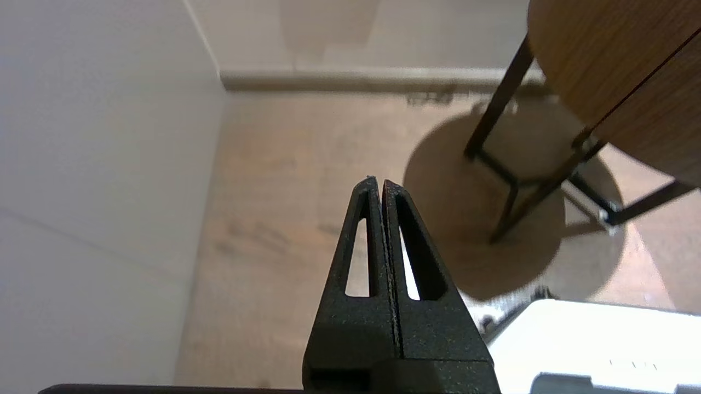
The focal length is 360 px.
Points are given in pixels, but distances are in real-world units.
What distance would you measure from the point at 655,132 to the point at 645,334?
0.318 m

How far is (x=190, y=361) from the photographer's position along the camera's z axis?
2.596 feet

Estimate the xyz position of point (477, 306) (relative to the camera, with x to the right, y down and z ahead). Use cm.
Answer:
(29.5, 24.4, 83.0)

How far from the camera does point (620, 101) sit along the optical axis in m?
0.360

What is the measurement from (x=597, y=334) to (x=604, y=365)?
41 mm

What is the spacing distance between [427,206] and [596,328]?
0.491m

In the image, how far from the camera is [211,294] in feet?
2.787

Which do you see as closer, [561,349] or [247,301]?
[561,349]

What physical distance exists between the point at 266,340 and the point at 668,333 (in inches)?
28.27

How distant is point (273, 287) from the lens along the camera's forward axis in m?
0.847

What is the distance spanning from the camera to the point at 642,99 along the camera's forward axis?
34.0cm

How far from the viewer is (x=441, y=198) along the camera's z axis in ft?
3.106

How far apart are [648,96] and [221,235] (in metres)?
0.862

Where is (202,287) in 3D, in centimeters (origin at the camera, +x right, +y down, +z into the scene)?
(-35.9, 20.7, 85.6)

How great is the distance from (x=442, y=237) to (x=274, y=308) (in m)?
0.448

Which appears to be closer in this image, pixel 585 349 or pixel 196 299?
pixel 585 349

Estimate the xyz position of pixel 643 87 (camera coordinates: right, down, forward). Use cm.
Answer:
(27.6, -10.8, 33.3)

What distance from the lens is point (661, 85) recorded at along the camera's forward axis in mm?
319

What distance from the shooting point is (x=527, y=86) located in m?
1.059

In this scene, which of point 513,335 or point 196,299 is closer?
point 513,335

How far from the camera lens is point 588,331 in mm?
502
